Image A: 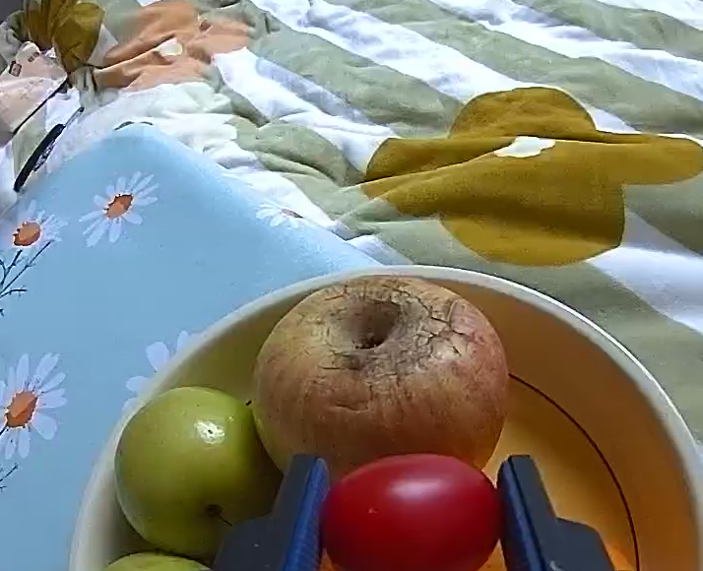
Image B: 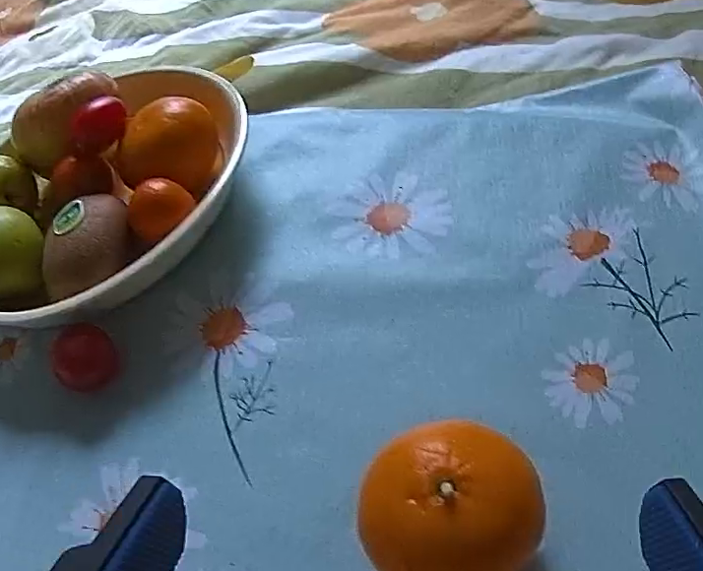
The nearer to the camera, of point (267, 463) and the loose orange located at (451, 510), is the loose orange located at (451, 510).
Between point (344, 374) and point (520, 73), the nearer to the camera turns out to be point (344, 374).
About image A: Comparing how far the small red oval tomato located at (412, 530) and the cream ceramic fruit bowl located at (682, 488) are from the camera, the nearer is the small red oval tomato.
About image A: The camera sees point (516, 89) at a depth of 595 millimetres.
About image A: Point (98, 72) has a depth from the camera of 865 millimetres.
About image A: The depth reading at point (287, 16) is 846 millimetres.
